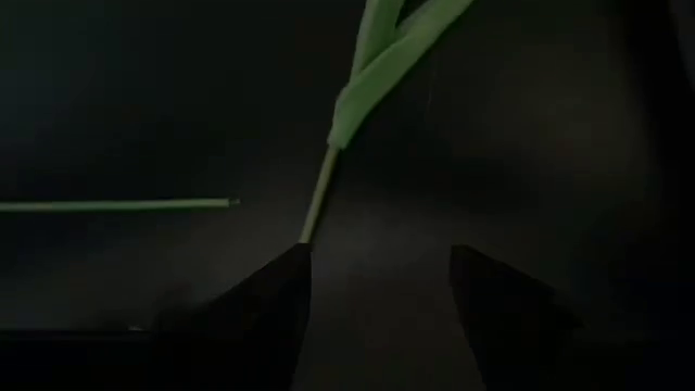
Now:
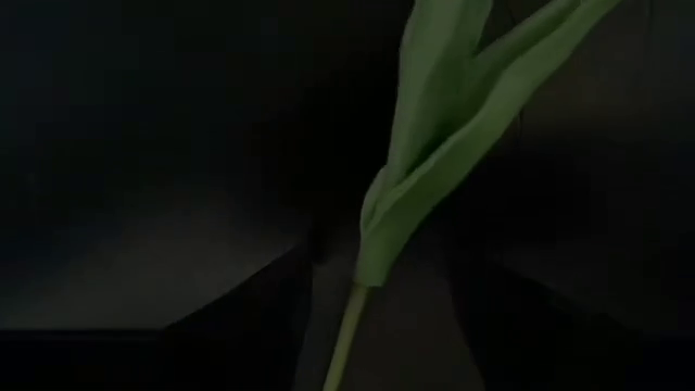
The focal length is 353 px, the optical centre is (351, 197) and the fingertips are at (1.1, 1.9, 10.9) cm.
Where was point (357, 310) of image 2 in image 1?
[331, 161]
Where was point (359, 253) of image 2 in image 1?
[332, 128]
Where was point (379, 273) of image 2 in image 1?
[345, 136]
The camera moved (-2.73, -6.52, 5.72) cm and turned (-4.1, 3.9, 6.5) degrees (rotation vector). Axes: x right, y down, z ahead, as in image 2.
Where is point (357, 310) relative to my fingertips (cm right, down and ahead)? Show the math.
Same point in image 1: (331, 161)
Lens distortion: small
Without the rotation = (331, 161) rotated by (4.1, -3.9, -6.5) degrees = (301, 139)
Parallax in y = 139 − 310 = -171 px
Pixels from centre = 139 − 197 = -58 px
Depth = (focal length × move down − pixels from centre × move ahead) ÷ parallax = (353 × (-6.52) − (-58) × 5.72) ÷ (-171) = (-2301.56 − (-331.76)) ÷ (-171) = -1969.8 ÷ (-171) = 11.5 cm
Right of the camera = (x − centre x) × depth ÷ focal length = (357 − 351) × 11.5 ÷ 353 = 0.2 cm
Down from the camera = (y − centre y) × depth ÷ focal length = (310 − 197) × 11.5 ÷ 353 = 3.7 cm
Offset = (right, down, depth) − fingertips = (0.2, 3.7, 11.5) − (1.1, 1.9, 10.9) = (-0.9, 1.8, 0.6) cm
Between the fingers? no
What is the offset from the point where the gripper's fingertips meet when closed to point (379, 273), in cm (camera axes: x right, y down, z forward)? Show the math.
Same point in image 1: (345, 136)
Lens distortion: small
Without the rotation = (345, 136) rotated by (4.1, -3.9, -6.5) degrees = (312, 112)
Parallax in y = 112 − 273 = -161 px
Pixels from centre = 112 − 197 = -85 px
Depth = (focal length × move down − pixels from centre × move ahead) ÷ parallax = (353 × (-6.52) − (-85) × 5.72) ÷ (-161) = (-2301.56 − (-486.2)) ÷ (-161) = -1815.36 ÷ (-161) = 11.3 cm
Right of the camera = (x − centre x) × depth ÷ focal length = (379 − 351) × 11.3 ÷ 353 = 0.9 cm
Down from the camera = (y − centre y) × depth ÷ focal length = (273 − 197) × 11.3 ÷ 353 = 2.4 cm
Offset = (right, down, depth) − fingertips = (0.9, 2.4, 11.3) − (1.1, 1.9, 10.9) = (-0.2, 0.5, 0.4) cm
Between the fingers? yes
